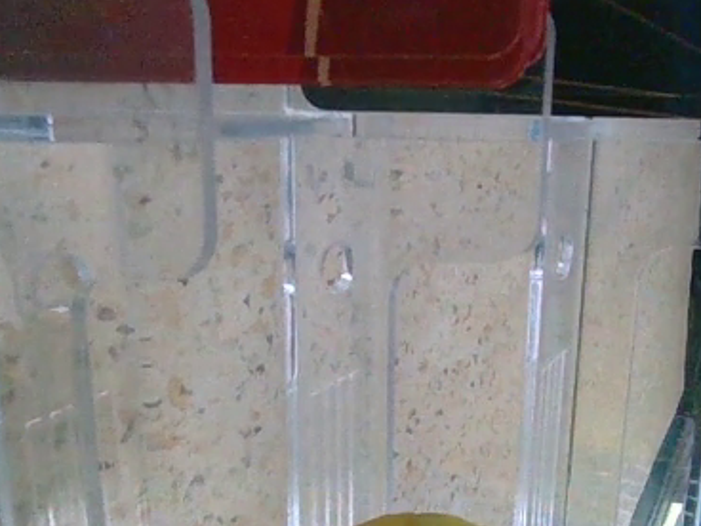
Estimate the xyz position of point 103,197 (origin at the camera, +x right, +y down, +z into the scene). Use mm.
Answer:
(-31, -8, 95)

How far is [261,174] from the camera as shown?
11.9 centimetres

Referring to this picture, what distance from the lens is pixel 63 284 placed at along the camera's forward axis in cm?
9.2

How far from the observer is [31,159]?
0.087 metres

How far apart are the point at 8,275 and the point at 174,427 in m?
0.035

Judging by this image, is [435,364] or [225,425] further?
[435,364]

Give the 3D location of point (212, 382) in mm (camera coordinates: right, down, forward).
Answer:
(-21, 18, 115)

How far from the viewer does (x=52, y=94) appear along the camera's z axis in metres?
0.087

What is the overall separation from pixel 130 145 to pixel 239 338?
0.119 ft

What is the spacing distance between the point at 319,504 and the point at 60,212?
0.080m

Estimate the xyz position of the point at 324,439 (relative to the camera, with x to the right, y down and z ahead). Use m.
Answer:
(-0.005, 0.034, 0.143)

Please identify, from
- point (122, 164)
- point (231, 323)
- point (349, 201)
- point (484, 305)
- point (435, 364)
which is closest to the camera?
point (122, 164)

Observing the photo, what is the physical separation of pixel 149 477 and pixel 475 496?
0.421ft

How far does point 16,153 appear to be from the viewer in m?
0.085

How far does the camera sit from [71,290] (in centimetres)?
9.3

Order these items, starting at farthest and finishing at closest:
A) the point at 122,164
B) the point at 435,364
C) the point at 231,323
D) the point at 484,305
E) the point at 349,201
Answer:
the point at 484,305 → the point at 435,364 → the point at 349,201 → the point at 231,323 → the point at 122,164

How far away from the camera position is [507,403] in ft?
0.737

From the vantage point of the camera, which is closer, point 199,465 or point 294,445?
point 199,465

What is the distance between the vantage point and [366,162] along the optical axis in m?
0.144

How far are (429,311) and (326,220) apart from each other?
49 mm

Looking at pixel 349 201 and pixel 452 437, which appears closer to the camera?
pixel 349 201

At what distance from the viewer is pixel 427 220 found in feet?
0.548
